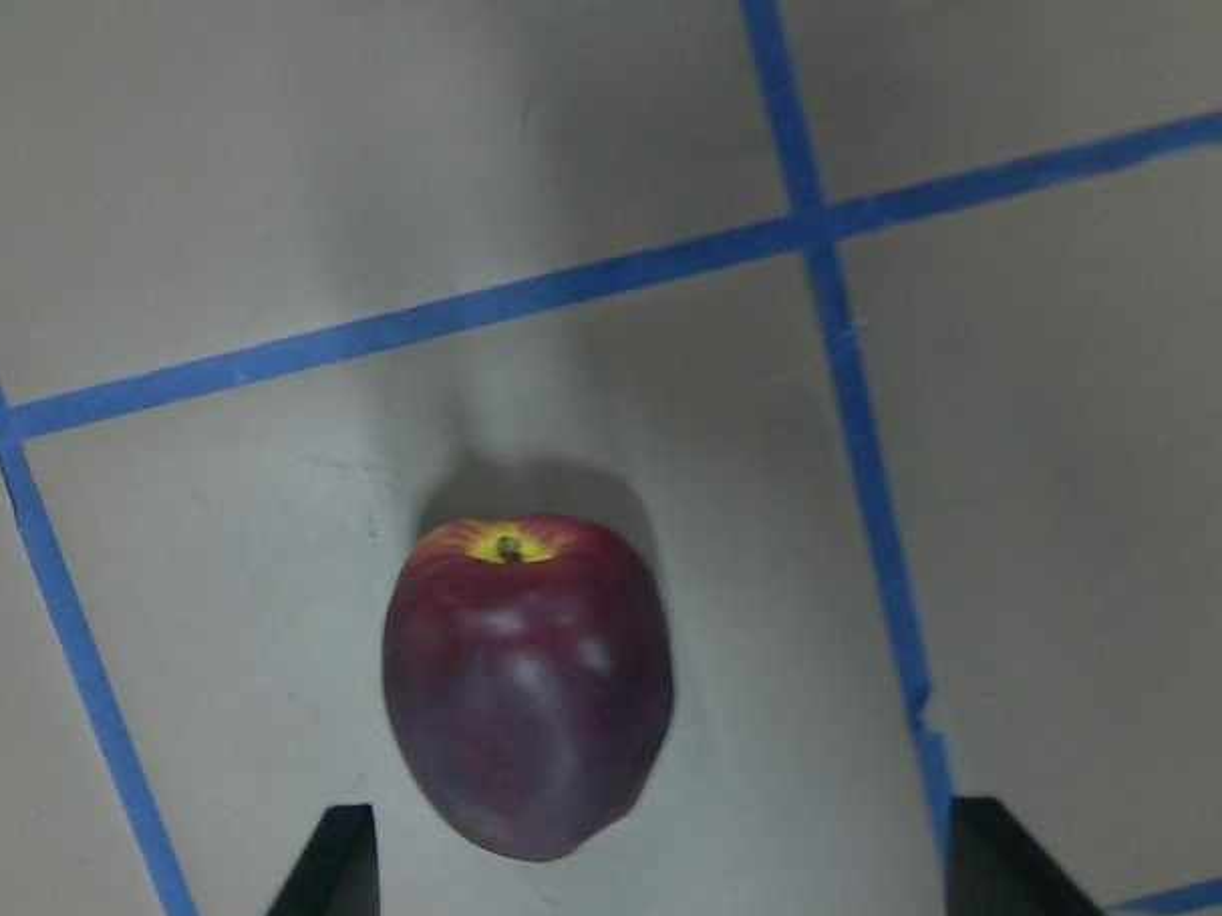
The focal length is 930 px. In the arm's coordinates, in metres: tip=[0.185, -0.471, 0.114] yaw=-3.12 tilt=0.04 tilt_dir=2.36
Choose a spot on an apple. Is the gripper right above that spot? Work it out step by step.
Apple: at (528, 687)
Going straight down, the gripper lands at: (626, 677)
Error right in the picture: about -0.024 m
Error up in the picture: about 0.000 m
Picture right, in the arm's axes = (cos(yaw), sin(yaw)) = (cos(-3.12), sin(-3.12)) = (-1.000, -0.022)
Picture up, in the arm's axes = (-sin(yaw), cos(yaw)) = (0.022, -1.000)
Move = error right * picture right + error up * picture up = -0.024 * (-1.000, -0.022) + 0.000 * (0.022, -1.000) = (0.024, 0.001) m
New position = tip + move = (0.185, -0.471) + (0.024, 0.001) = (0.209, -0.470) m
Length of the move = sqrt(0.024^2 + 0.001^2) = 0.024 m
Lined up (within 0.02 m)? 0.024 >= 0.02, so no
